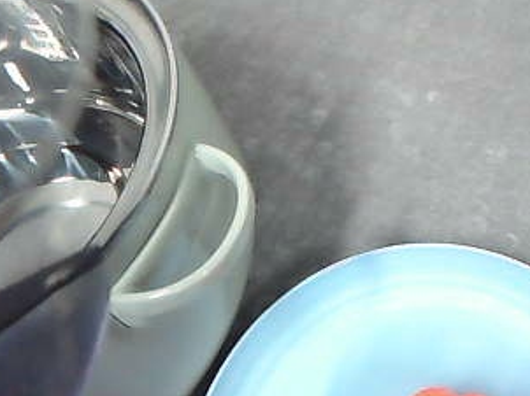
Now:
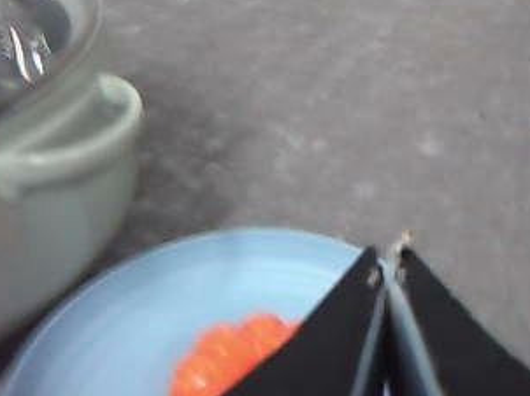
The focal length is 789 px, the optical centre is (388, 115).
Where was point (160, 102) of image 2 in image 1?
[249, 65]
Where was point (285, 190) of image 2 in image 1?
[407, 165]
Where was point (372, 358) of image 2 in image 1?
on the gripper
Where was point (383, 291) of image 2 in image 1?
on the gripper
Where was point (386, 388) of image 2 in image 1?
on the gripper
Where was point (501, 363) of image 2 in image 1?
on the gripper
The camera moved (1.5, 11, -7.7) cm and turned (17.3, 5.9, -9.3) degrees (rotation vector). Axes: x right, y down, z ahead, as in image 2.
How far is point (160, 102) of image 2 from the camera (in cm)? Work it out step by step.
Match in image 1: (249, 65)
Lens distortion: small
Corrected for the turn = (249, 65) rotated by (-17.3, -5.9, 9.3) degrees = (149, 278)
Parallax in y = 278 − 102 = 176 px
Pixels from centre = 278 − 115 = 163 px
Depth = (focal length × move down − pixels from centre × move ahead) ÷ parallax = (789 × 11 − 163 × (-7.7)) ÷ 176 = (8679 − (-1255.1)) ÷ 176 = 9934.1 ÷ 176 = 56.4 cm
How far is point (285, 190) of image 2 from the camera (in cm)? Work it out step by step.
Match in image 1: (407, 165)
Lens distortion: small
Corrected for the turn = (407, 165) rotated by (-17.3, -5.9, 9.3) degrees = (294, 412)
Parallax in y = 412 − 190 = 222 px
Pixels from centre = 412 − 115 = 297 px
Depth = (focal length × move down − pixels from centre × move ahead) ÷ parallax = (789 × 11 − 297 × (-7.7)) ÷ 222 = (8679 − (-2286.9)) ÷ 222 = 10965.9 ÷ 222 = 49.4 cm
